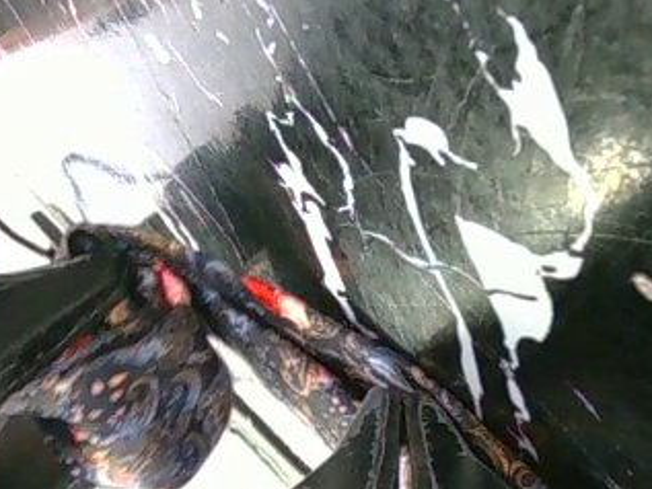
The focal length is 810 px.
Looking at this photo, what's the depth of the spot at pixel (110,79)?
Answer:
0.185 m
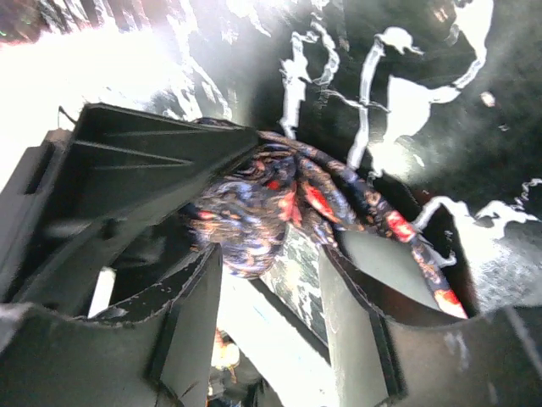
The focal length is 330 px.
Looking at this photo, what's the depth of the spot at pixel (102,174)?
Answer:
0.138 m
